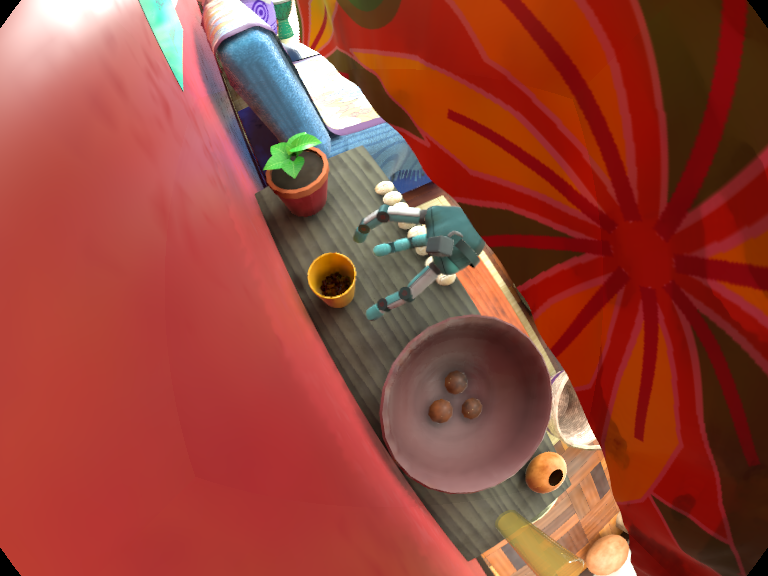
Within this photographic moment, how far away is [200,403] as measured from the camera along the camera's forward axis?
60mm

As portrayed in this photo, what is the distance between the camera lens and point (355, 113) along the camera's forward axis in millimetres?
704

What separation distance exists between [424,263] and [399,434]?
285 mm

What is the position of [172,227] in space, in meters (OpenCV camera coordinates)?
(-0.087, -0.025, 0.090)

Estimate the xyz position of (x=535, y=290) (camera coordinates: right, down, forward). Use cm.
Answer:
(10.0, 0.2, 16.6)

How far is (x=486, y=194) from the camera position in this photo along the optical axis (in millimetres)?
166

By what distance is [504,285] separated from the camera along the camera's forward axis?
1013mm

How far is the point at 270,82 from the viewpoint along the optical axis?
0.39 metres

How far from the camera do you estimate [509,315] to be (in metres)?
0.82

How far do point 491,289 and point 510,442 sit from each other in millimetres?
563

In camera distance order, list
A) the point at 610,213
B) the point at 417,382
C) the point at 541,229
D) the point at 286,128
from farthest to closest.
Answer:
1. the point at 286,128
2. the point at 417,382
3. the point at 541,229
4. the point at 610,213

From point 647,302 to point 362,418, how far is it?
0.37 meters

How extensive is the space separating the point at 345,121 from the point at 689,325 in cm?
83.0

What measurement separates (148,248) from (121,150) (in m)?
0.04

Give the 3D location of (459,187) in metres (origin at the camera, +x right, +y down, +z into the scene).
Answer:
(0.056, -0.074, 0.192)

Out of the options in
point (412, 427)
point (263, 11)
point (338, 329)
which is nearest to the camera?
point (412, 427)

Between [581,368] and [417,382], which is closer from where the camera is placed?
[581,368]

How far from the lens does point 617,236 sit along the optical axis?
92 mm

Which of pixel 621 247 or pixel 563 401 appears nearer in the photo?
pixel 621 247

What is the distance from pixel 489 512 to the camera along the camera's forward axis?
1.186ft

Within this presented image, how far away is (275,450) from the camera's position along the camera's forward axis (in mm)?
86

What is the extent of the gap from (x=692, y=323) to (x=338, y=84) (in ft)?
3.28

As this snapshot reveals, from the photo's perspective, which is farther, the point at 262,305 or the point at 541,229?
the point at 262,305
